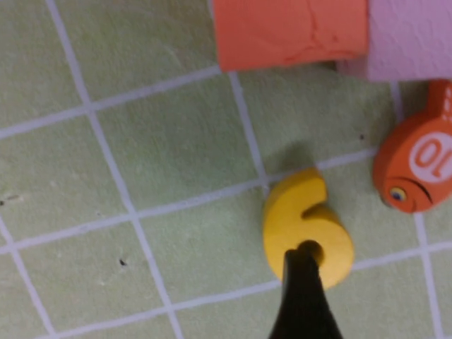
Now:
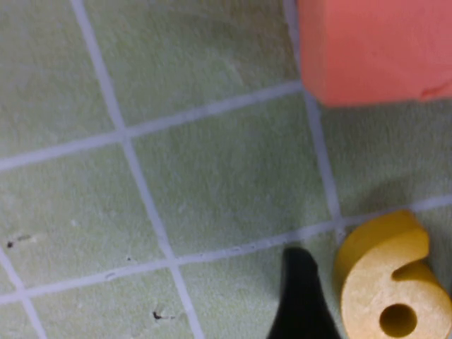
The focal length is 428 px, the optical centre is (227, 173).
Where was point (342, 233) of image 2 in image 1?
[267, 188]
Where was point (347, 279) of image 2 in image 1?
[267, 221]
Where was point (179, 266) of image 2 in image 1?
[139, 219]
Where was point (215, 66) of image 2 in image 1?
[159, 52]
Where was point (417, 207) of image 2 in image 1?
[322, 166]
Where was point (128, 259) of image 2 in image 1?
[98, 214]
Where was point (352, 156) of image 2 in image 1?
[271, 123]
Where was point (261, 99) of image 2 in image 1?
[197, 78]
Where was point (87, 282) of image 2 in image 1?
[64, 234]
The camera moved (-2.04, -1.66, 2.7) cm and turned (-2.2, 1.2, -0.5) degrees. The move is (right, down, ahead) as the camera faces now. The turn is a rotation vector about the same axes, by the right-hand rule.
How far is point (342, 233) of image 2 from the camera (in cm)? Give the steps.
In image 1: (267, 188)
Lens distortion: small
With the camera's turn undone = (267, 188) rotated by (2.2, -1.2, 0.5) degrees = (258, 172)
Shift in x = 258 - 342 = -84 px
Pixels from centre = 258 - 227 = 31 px
Depth = (focal length * move right - pixels from centre * move ahead) / shift = (428 * (-2.04) - 31 * 2.7) / (-84) = (-873.12 - 83.7) / (-84) = -956.82 / (-84) = 11.4 cm
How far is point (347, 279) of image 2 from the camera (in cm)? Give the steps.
In image 1: (267, 221)
Lens distortion: small
With the camera's turn undone = (267, 221) rotated by (2.2, -1.2, 0.5) degrees = (258, 205)
Shift in x = 258 - 347 = -89 px
Pixels from centre = 258 - 227 = 31 px
Depth = (focal length * move right - pixels from centre * move ahead) / shift = (428 * (-2.04) - 31 * 2.7) / (-89) = (-873.12 - 83.7) / (-89) = -956.82 / (-89) = 10.8 cm
